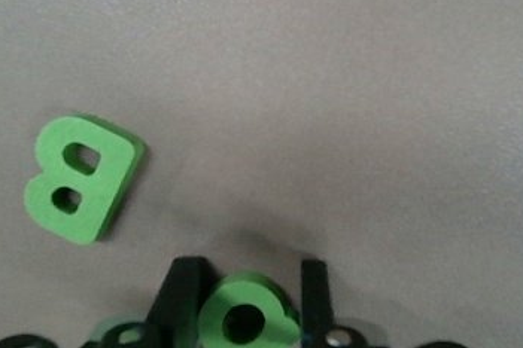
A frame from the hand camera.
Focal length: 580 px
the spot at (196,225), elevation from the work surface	0.0cm.
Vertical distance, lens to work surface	15.4cm.
